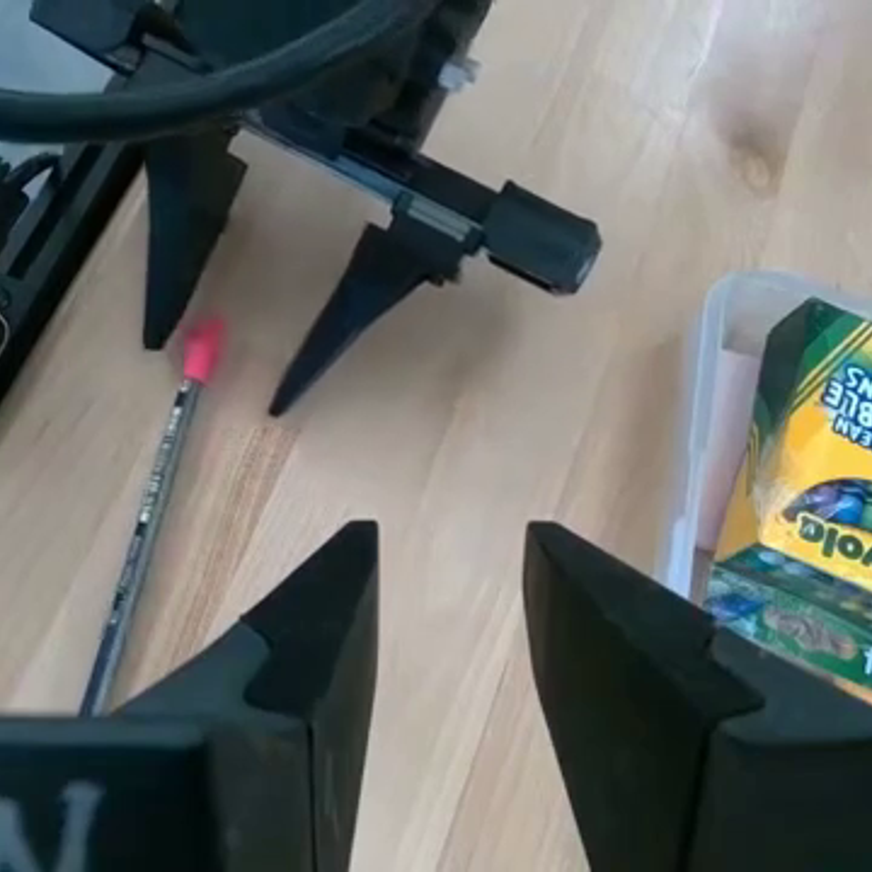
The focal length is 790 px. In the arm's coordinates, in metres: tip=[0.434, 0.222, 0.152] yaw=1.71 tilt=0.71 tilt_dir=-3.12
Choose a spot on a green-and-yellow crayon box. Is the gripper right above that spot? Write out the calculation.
Green-and-yellow crayon box: pixel (851, 485)
Going straight down, the gripper lands at: (359, 654)
Offset right in the picture ≈ 0.151 m
Offset up in the picture ≈ 0.049 m
Picture right, in the arm's axes = (cos(yaw), sin(yaw)) = (cos(1.71), sin(1.71)) = (-0.139, 0.990)
Picture up, in the arm's axes = (-sin(yaw), cos(yaw)) = (-0.990, -0.139)
Move = offset right · picture right + offset up · picture up = 0.151 · (-0.139, 0.990) + 0.049 · (-0.990, -0.139) = (-0.069, 0.143) m
New position = tip + move = (0.434, 0.222) + (-0.069, 0.143) = (0.365, 0.365) m
Length of the move = √((-0.069)² + 0.143²) = 0.159 m
Lined up (within 0.02 m)? 0.159 ≥ 0.02, so no
